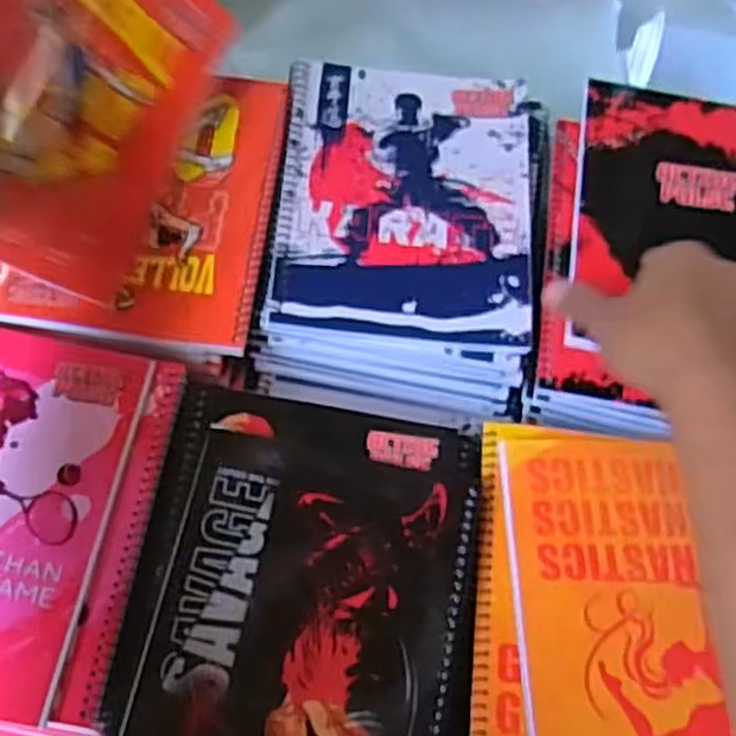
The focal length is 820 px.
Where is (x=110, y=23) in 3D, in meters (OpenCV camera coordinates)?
(-0.143, -0.185, 0.462)

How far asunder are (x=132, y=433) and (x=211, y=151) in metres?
0.191

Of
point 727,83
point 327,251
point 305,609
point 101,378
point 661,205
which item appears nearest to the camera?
point 305,609

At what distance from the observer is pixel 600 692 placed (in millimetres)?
389

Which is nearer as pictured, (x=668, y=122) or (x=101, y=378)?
(x=101, y=378)

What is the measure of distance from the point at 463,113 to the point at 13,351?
312 millimetres

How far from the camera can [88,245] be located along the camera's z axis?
46.6cm

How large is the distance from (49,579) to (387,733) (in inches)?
7.04

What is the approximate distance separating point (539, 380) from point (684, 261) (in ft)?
0.329

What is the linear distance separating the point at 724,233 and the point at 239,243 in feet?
0.944

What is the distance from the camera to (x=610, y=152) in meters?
0.544

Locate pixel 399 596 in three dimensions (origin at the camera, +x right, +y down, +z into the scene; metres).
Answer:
(0.014, 0.115, 0.398)

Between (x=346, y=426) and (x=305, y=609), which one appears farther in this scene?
(x=346, y=426)

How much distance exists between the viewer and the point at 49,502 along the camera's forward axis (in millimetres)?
399

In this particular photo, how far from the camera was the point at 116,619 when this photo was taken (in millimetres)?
383

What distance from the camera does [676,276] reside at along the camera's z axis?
40.0cm

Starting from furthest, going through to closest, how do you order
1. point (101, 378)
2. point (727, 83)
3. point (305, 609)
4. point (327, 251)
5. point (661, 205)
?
point (727, 83)
point (661, 205)
point (327, 251)
point (101, 378)
point (305, 609)

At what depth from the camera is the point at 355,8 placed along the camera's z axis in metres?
0.677

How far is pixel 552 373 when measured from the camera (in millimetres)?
472

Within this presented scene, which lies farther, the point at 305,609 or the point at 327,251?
the point at 327,251

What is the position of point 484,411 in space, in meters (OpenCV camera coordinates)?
(0.067, 0.029, 0.497)

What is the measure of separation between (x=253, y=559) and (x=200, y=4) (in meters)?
0.330

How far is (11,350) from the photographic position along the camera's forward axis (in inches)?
17.21
